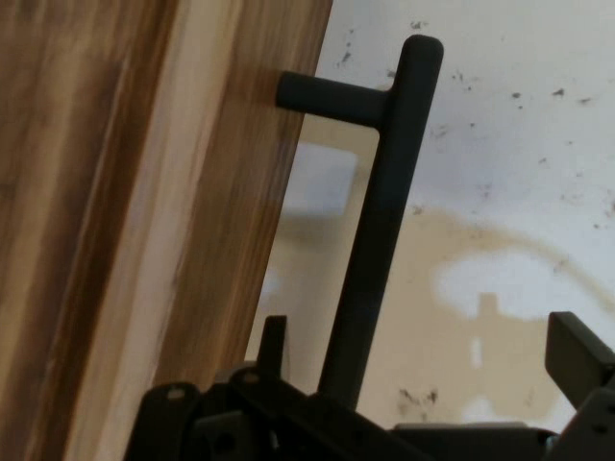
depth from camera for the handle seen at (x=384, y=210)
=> It's roughly 20.9cm from the lens.
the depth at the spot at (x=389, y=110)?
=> Its depth is about 20.9cm.
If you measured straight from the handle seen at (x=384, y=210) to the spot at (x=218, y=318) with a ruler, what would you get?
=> My estimate is 7.2cm.
